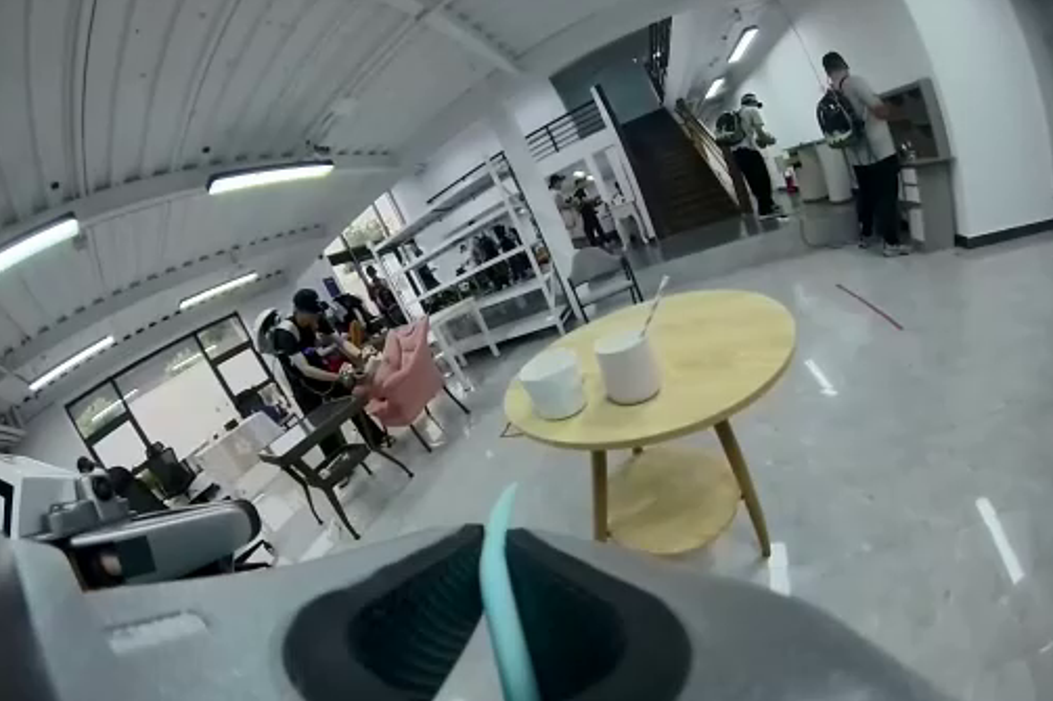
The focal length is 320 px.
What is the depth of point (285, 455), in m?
1.508
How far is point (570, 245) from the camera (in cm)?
337.4
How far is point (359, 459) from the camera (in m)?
1.937
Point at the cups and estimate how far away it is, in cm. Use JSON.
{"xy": [551, 383], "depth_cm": 48.4}
